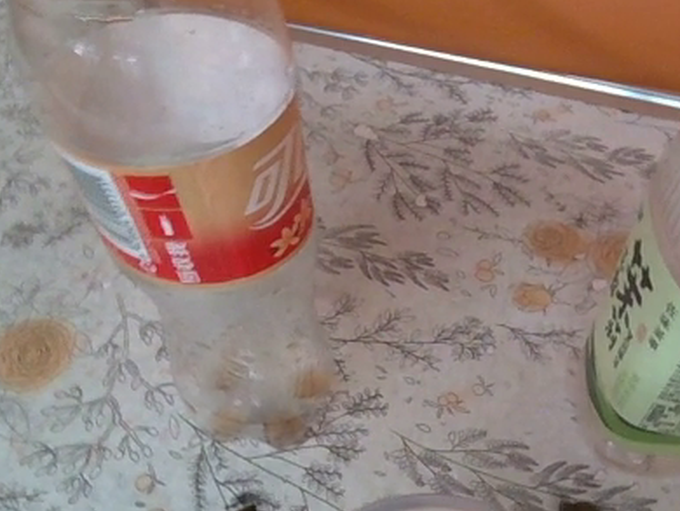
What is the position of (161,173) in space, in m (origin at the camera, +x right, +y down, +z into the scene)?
(-0.039, -0.018, 0.157)

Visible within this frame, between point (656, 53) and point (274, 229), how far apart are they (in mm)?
353

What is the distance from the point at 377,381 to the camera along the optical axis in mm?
298

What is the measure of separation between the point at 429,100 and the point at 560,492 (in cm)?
25.2

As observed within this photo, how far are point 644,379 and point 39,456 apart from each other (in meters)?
0.240

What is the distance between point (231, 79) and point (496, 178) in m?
0.249

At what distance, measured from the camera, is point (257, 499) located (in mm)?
268

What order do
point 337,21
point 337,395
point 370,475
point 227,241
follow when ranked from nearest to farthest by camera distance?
point 227,241, point 370,475, point 337,395, point 337,21

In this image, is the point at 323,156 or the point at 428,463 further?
the point at 323,156

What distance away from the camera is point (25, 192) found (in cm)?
38.9

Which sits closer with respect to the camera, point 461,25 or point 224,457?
point 224,457

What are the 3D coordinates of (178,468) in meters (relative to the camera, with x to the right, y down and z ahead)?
(-0.066, 0.088, 0.278)

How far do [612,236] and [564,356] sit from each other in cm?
8.3

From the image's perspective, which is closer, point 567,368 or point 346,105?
point 567,368

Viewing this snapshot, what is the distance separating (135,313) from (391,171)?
156mm

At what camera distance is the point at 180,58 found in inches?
5.76

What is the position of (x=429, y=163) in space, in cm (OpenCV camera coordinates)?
(5.1, -5.2, 38.7)

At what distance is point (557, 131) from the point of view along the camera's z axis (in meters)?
0.399

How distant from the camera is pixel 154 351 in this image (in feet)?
1.038

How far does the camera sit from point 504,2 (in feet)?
1.461

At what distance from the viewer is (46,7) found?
14.6 centimetres

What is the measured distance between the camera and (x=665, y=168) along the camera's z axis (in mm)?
193

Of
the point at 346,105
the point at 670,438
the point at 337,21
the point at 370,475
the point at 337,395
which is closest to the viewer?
the point at 670,438
